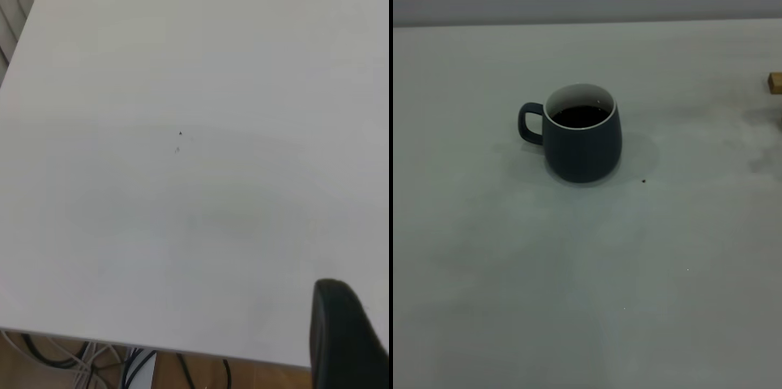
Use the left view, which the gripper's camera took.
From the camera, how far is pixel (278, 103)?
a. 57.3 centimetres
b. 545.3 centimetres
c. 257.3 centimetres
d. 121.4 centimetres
a
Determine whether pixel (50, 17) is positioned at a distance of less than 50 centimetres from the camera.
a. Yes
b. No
b
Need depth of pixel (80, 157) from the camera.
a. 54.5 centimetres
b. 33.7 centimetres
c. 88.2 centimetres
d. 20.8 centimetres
a
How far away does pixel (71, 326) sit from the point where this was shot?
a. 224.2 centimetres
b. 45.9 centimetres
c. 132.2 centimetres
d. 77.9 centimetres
b
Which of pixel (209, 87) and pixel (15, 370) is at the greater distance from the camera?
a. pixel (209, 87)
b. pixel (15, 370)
b
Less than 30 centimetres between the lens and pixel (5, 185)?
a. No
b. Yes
a
